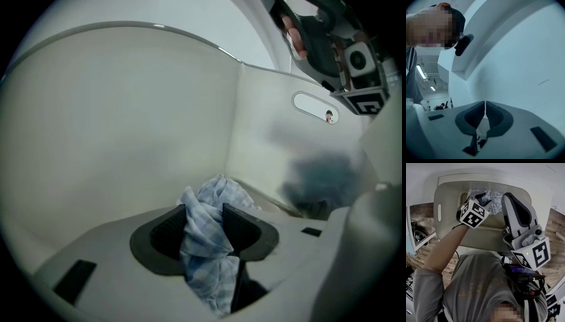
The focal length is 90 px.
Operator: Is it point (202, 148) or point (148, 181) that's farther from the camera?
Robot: point (202, 148)
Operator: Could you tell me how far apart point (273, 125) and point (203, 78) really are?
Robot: 37.6 cm
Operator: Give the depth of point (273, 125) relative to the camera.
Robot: 37.6 cm
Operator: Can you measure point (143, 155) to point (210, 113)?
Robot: 27.7 cm
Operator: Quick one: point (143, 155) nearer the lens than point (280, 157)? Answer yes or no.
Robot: yes
